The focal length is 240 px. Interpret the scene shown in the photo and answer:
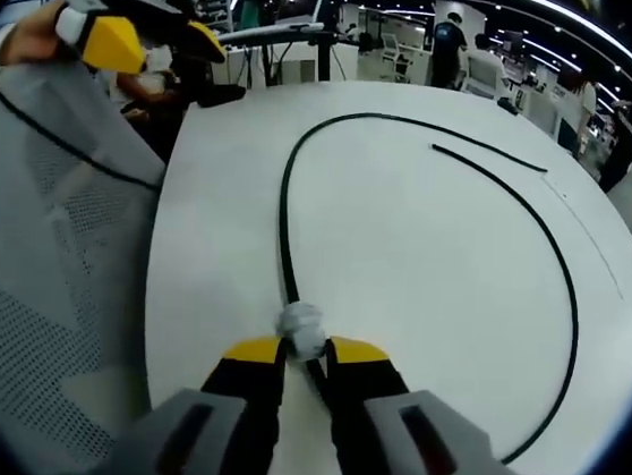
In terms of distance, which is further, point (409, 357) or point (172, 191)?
point (172, 191)

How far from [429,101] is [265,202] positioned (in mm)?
491

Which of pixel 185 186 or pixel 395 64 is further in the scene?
pixel 395 64

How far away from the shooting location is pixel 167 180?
0.23 metres

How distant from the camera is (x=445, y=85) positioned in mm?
2553

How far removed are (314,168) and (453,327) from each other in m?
0.19

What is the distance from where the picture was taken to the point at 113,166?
6.63 inches

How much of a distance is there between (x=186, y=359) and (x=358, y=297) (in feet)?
0.37

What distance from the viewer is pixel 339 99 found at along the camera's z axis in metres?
0.39

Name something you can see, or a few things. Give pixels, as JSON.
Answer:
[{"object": "small grey-white cable gland", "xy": [305, 324]}, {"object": "grey mesh chair", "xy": [50, 243]}]

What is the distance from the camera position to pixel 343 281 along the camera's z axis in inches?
6.06

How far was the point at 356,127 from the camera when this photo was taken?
1.010 feet

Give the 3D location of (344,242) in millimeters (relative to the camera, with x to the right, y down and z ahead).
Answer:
(21, 3, 176)

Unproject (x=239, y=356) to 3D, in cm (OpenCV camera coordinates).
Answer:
(-3.0, 4.8, 8.4)

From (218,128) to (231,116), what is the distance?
51mm

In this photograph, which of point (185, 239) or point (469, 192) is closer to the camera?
point (185, 239)

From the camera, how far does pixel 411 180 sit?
0.751ft

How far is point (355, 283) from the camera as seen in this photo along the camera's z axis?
0.15 meters
